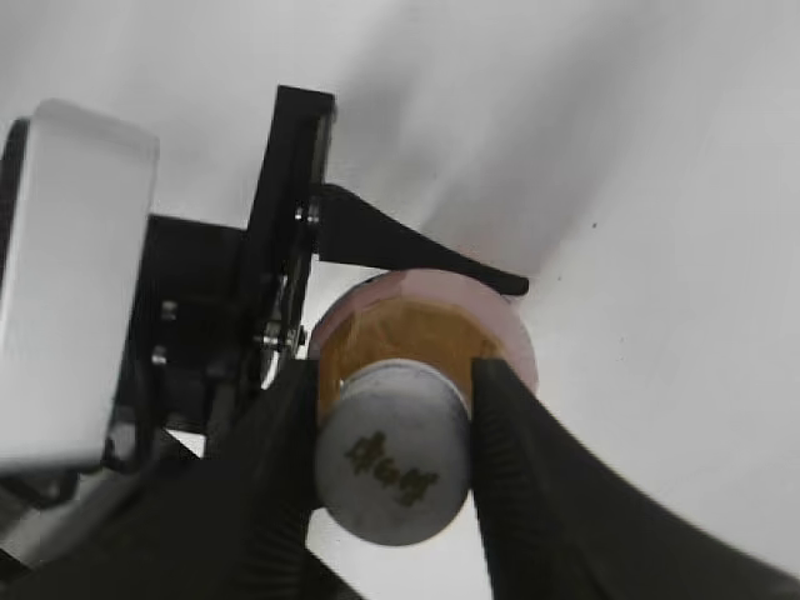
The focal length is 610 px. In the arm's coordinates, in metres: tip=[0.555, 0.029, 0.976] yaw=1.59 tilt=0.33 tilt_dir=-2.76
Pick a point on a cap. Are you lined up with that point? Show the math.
Cap: pixel (393, 450)
Where the gripper would land: (396, 405)
Gap right in the picture ≈ 0.001 m
Gap up in the picture ≈ -0.001 m
Picture right, in the arm's axes = (cos(yaw), sin(yaw)) = (cos(1.59), sin(1.59)) = (-0.019, 1.000)
Picture up, in the arm's axes = (-sin(yaw), cos(yaw)) = (-1.000, -0.019)
Move = gap right * picture right + gap up * picture up = 0.001 * (-0.019, 1.000) + (-0.001) * (-1.000, -0.019) = (0.001, 0.001) m
Target = tip + move = (0.555, 0.029) + (0.001, 0.001) = (0.556, 0.030) m
Distance to move = sqrt(0.001^2 + 0.001^2) = 0.001 m
Lined up (within 0.02 m)? 0.001 < 0.02, so yes
